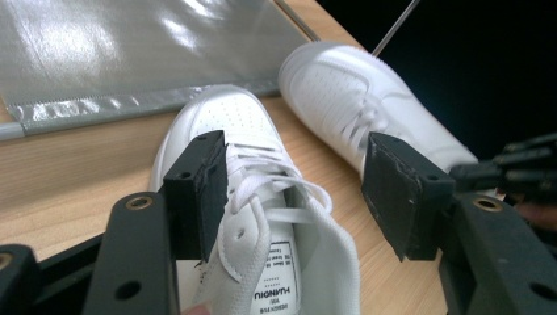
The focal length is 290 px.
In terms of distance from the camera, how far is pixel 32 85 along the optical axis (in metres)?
0.223

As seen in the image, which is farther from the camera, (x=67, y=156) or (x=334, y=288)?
(x=67, y=156)

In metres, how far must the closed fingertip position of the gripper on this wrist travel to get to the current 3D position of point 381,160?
0.030

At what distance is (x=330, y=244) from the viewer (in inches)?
5.83

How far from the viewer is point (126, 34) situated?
30.8 cm

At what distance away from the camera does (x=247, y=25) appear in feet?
1.464

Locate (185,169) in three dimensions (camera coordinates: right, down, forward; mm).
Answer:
(-25, 4, 79)

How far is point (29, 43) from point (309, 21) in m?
0.476

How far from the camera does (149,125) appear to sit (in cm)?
25.8

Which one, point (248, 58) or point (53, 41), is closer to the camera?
point (53, 41)

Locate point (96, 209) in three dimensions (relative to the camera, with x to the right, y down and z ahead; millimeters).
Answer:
(-125, 36, 195)

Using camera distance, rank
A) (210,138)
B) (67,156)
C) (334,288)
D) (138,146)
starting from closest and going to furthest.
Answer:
1. (210,138)
2. (334,288)
3. (67,156)
4. (138,146)

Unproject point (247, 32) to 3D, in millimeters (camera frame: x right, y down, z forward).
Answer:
(-45, -191, 433)

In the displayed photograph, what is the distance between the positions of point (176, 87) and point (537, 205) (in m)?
0.371

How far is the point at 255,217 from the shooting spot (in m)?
0.132

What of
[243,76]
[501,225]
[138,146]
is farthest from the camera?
[243,76]

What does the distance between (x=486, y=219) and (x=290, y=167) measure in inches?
4.87

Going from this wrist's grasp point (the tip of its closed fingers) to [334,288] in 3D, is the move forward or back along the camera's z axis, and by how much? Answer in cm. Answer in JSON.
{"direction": "forward", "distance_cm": 3.7}

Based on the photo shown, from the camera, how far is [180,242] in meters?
0.081

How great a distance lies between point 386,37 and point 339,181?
0.861ft

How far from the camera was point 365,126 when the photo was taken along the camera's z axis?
28.1 centimetres

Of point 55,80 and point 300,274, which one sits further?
point 55,80

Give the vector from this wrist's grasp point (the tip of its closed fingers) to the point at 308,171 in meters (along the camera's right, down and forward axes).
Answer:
(0.023, 0.009, 0.196)

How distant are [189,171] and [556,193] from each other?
304 millimetres

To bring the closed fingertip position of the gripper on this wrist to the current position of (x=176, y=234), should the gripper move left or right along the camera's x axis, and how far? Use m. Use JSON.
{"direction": "left", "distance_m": 0.039}

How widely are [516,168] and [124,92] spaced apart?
1.186ft

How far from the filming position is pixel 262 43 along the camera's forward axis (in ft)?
1.410
